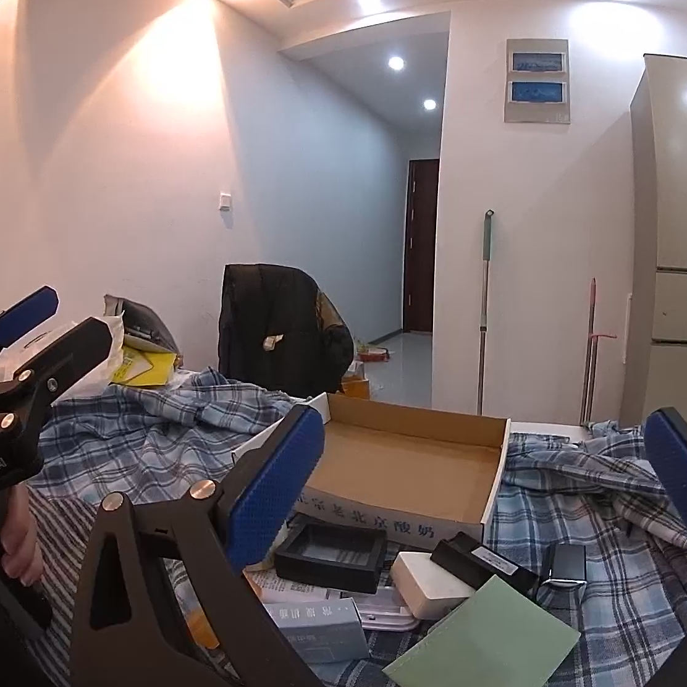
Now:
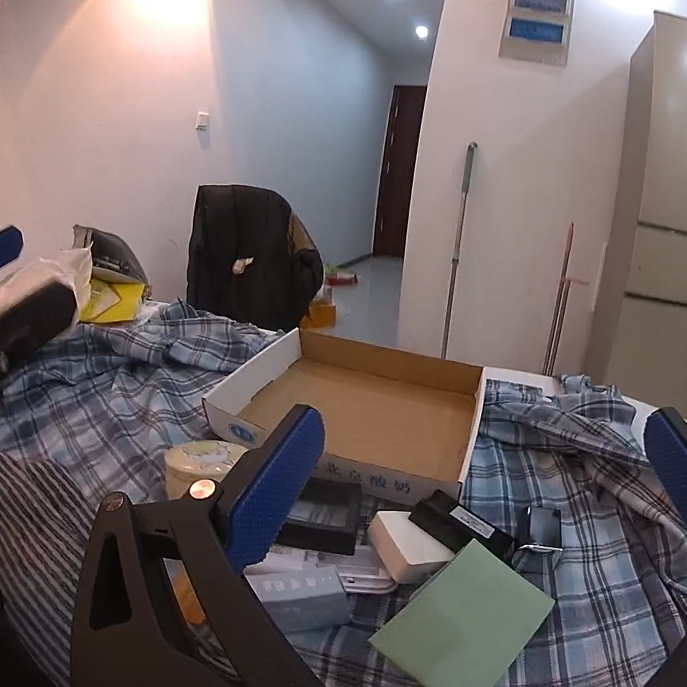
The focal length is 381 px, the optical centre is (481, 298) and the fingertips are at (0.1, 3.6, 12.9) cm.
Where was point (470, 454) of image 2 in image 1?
[493, 498]
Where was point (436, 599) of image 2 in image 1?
[455, 632]
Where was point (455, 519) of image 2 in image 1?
[476, 557]
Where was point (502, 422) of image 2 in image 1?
[528, 470]
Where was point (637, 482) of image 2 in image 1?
[665, 512]
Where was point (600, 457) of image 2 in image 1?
[626, 492]
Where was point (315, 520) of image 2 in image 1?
[340, 562]
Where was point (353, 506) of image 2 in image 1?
[377, 549]
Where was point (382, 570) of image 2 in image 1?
[403, 608]
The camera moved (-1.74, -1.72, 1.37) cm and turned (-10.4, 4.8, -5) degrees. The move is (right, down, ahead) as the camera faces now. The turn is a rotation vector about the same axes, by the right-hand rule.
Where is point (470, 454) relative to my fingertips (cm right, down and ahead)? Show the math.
Match in image 1: (493, 498)
Lens distortion: too large to triangulate
Depth ≈ 27.8 cm
Right of the camera ≈ -0.9 cm
Down from the camera ≈ 12.1 cm
Offset = (right, down, depth) − fingertips = (-0.9, 12.1, 27.8) − (0.1, 3.6, 12.9) = (-1.0, 8.5, 14.9) cm
Between the fingers? no
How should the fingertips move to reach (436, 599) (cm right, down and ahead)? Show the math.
Match in image 1: (455, 632)
Lens distortion: too large to triangulate
Depth ≈ 16.0 cm
Right of the camera ≈ -2.5 cm
Down from the camera ≈ 16.6 cm
Offset = (right, down, depth) − fingertips = (-2.5, 16.6, 16.0) − (0.1, 3.6, 12.9) = (-2.6, 13.0, 3.1) cm
Between the fingers? no
